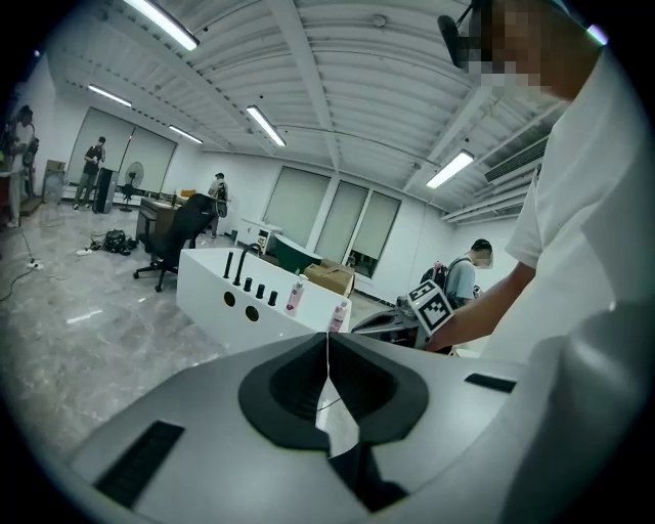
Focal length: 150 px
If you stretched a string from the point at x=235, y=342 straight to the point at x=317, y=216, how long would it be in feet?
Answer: around 11.3ft
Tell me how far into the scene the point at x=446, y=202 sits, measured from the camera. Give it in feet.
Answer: around 9.8ft
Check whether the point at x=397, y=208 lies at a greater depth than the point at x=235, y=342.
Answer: yes
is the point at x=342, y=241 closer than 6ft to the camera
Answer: no
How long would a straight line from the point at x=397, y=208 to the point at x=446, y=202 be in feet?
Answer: around 3.9ft
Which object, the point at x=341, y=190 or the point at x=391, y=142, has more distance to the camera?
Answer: the point at x=341, y=190
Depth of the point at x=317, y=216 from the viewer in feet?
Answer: around 12.8ft
